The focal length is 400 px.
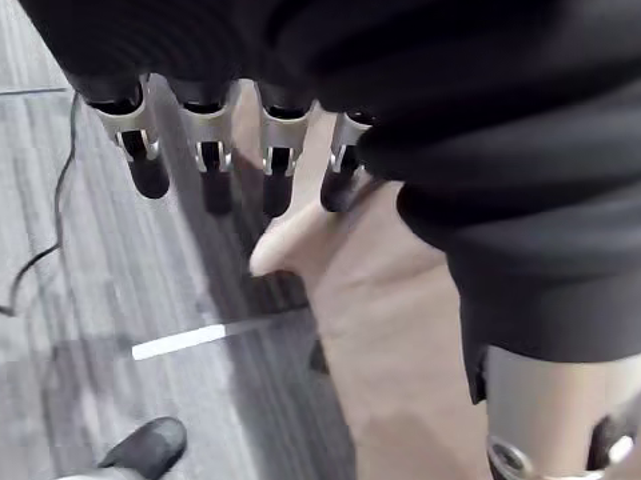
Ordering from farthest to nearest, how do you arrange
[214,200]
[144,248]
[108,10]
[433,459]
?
[144,248]
[433,459]
[214,200]
[108,10]

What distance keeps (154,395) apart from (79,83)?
557 millimetres

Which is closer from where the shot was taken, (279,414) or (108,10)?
(108,10)

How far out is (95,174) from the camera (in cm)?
65.5

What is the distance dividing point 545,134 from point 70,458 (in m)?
0.637

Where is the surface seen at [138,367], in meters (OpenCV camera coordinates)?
(-0.264, 0.185, 0.559)

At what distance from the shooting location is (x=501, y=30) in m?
0.047

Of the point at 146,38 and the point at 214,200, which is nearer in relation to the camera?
the point at 146,38

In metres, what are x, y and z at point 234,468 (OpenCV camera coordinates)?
(-0.122, 0.323, 0.544)

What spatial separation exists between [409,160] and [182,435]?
0.589 m

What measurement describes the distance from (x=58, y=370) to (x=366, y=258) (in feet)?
1.543

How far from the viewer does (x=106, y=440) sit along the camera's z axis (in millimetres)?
511

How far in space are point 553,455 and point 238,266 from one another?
618mm

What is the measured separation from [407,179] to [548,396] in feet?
0.147

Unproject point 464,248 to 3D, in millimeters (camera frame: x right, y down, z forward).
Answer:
(23, 2, 65)

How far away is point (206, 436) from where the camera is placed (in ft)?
1.804

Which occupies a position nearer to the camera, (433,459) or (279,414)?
(433,459)

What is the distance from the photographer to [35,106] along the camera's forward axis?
2.202 feet

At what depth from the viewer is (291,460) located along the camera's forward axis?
57.0cm

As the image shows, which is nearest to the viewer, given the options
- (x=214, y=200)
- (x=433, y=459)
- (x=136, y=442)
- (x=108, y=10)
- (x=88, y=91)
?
(x=108, y=10)

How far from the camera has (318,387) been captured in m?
0.628

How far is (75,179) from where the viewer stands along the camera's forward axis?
25.23 inches

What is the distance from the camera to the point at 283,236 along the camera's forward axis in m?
0.380
